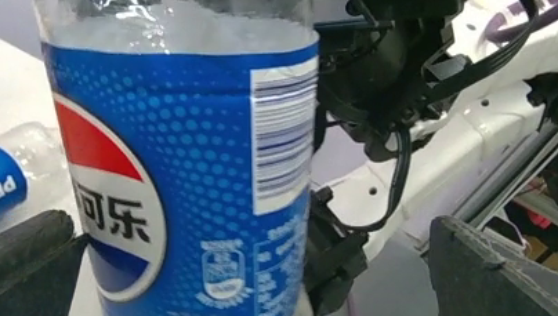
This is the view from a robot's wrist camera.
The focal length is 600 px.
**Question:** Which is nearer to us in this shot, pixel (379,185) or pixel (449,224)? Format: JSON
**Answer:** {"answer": "pixel (449,224)"}

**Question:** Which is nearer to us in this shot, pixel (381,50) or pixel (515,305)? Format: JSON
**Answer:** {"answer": "pixel (515,305)"}

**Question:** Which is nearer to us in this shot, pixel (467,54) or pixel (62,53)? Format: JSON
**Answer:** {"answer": "pixel (62,53)"}

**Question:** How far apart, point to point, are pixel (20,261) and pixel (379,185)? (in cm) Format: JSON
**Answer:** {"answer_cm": 38.8}

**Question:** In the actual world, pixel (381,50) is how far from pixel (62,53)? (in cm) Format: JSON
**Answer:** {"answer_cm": 18.8}

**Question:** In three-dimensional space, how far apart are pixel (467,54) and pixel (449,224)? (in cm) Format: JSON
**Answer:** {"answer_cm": 24.0}

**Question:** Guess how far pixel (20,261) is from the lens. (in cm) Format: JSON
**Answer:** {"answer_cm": 11.4}

